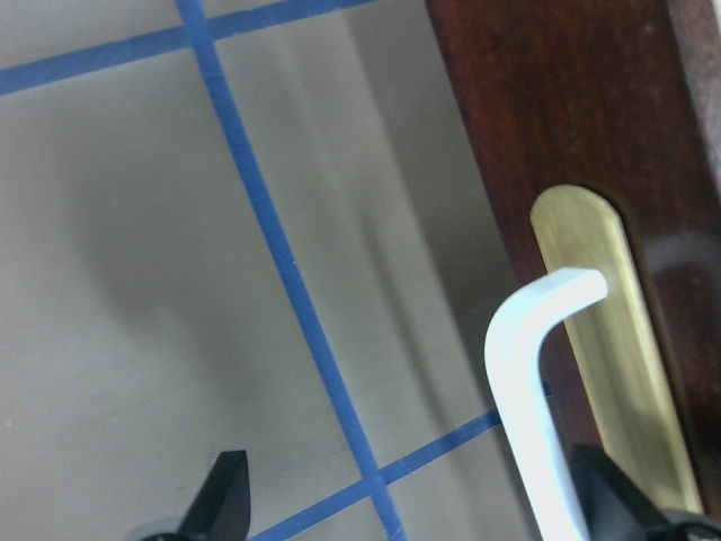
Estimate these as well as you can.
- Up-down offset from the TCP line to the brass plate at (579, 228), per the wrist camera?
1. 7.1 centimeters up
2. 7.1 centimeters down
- 1.
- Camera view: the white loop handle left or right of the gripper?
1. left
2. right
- 2.
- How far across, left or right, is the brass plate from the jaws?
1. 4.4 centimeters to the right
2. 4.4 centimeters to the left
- 1.
